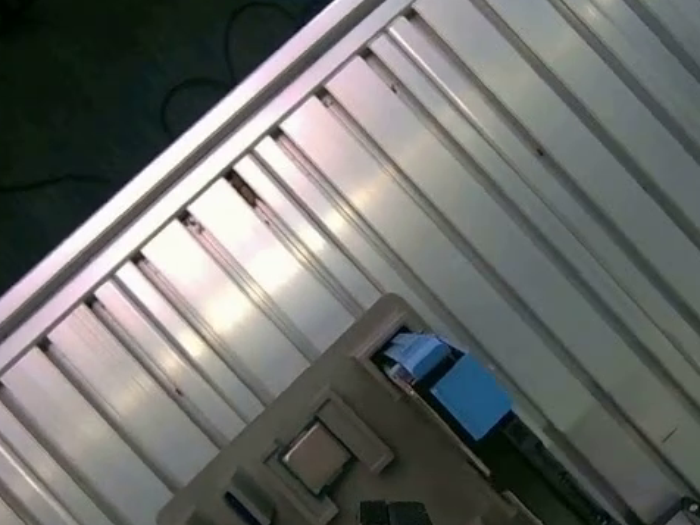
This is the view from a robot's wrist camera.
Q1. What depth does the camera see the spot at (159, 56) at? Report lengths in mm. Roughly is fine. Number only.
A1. 1235

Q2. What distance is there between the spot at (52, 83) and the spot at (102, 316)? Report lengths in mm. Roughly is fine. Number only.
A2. 1039

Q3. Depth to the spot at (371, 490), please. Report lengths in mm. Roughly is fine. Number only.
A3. 354

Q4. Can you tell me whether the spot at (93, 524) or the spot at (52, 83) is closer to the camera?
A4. spot at (93, 524)

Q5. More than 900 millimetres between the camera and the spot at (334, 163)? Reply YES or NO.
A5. NO

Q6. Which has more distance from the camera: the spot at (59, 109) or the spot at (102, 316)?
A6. spot at (59, 109)

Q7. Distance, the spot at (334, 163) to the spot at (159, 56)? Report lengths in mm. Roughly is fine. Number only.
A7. 1001

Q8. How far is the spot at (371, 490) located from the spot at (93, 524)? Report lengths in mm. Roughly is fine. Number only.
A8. 176

